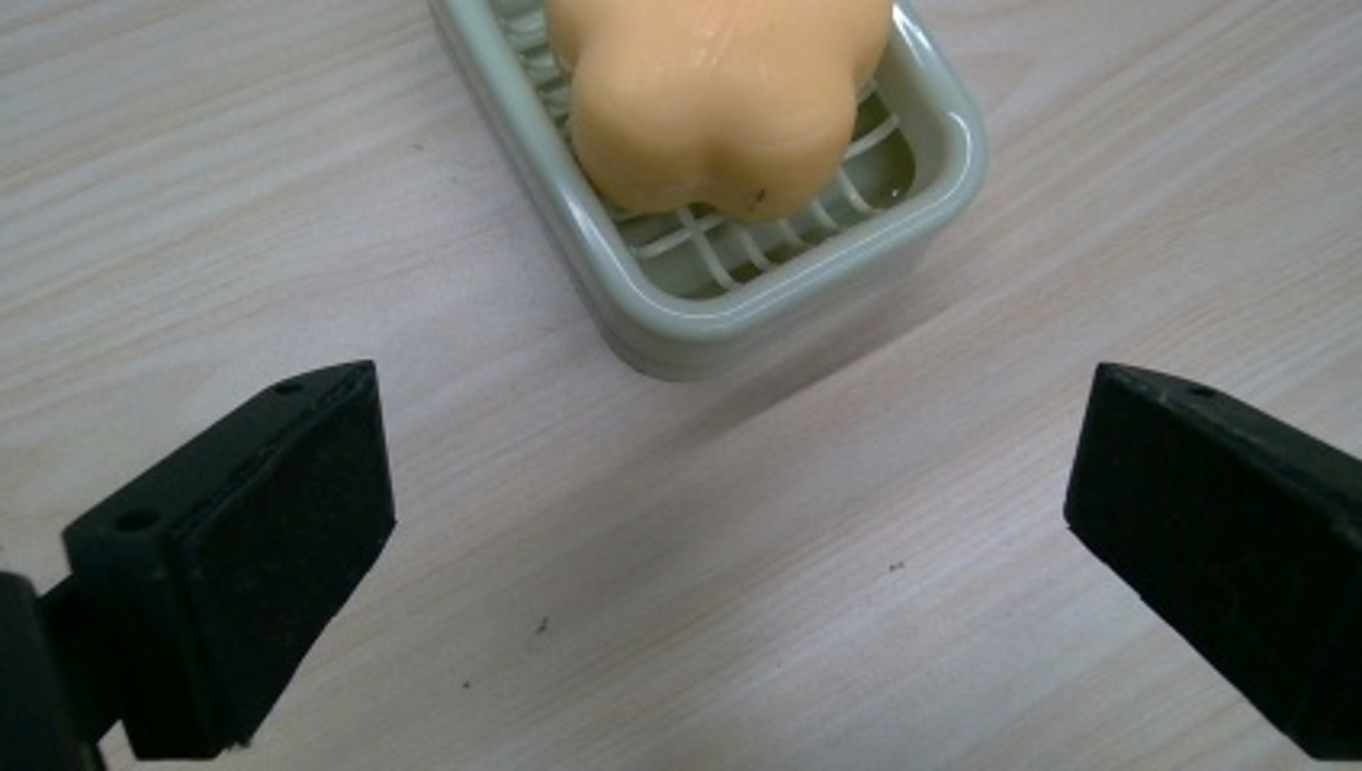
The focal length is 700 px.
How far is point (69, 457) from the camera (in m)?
0.146
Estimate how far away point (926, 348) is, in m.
0.163
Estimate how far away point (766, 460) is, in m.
0.156
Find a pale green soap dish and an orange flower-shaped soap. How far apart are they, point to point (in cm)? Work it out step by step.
Pale green soap dish: at (701, 281), depth: about 14.4 cm
Orange flower-shaped soap: at (717, 81), depth: about 11.6 cm
Difference in the image plane: about 2.9 cm
Depth difference = 14.4 - 11.6 = 2.8 cm
Straight-line distance = sqrt(difference in the image plane^2 + depth difference^2) = sqrt(2.9^2 + 2.8^2) = 4.0 cm
